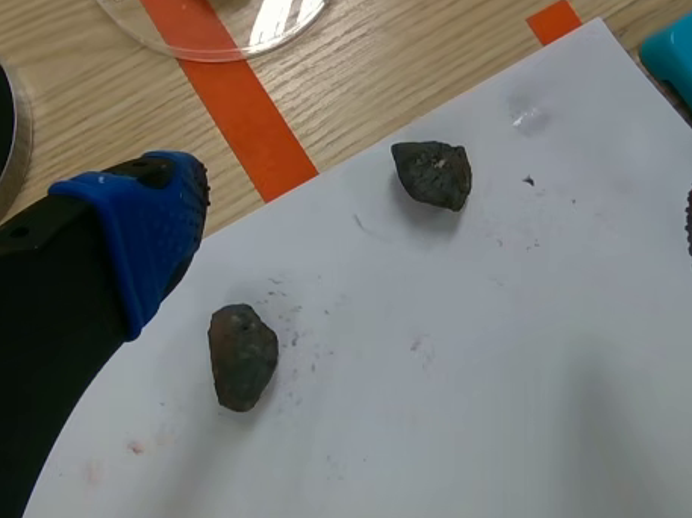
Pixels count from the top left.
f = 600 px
Query: Can u tell how long the dark mineral at <243, 343> is
Answer in cm. Just the number.
Result: 2.8
Query: For my lab report, what is the width of the dark mineral at <243, 343>? Answer in cm. Just the number.
Result: 1.8
Query: Looking at this photo, what's the depth of the dark mineral at <243, 343>? Answer in cm. Just the number.
Result: 15.9
